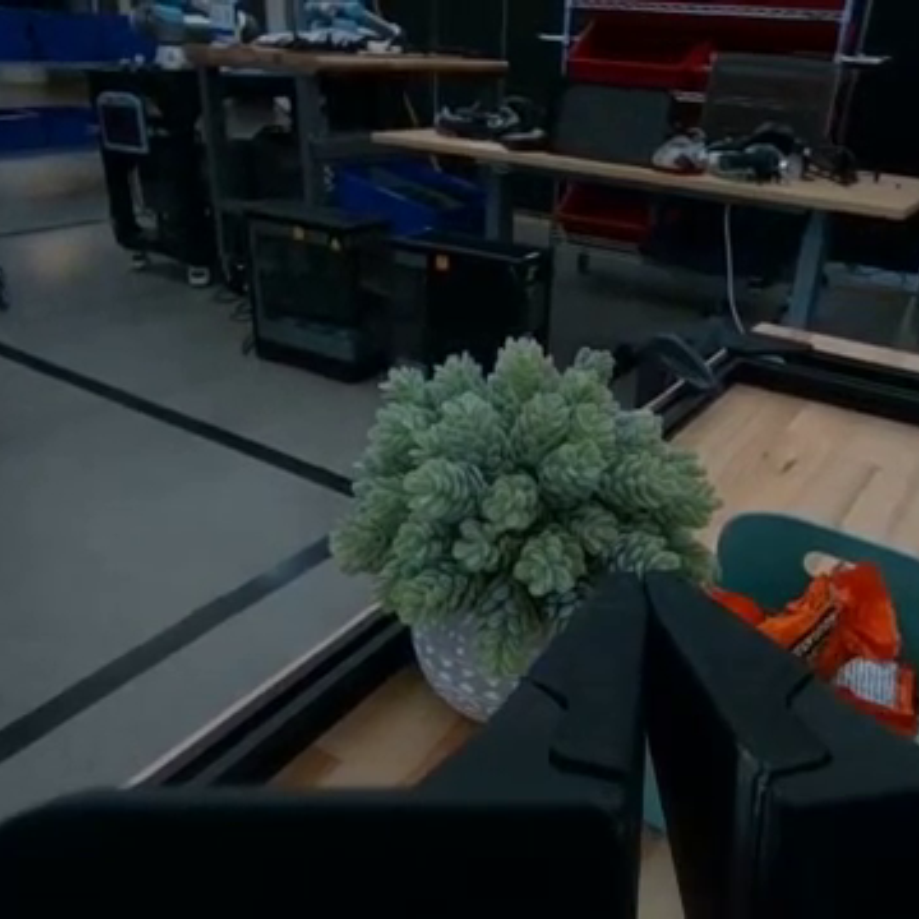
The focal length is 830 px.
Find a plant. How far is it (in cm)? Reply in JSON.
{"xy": [529, 493], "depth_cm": 27.2}
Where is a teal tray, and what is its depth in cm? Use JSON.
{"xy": [767, 539], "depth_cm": 38.1}
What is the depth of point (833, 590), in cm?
31.0
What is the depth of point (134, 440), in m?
2.38
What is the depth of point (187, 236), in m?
3.69
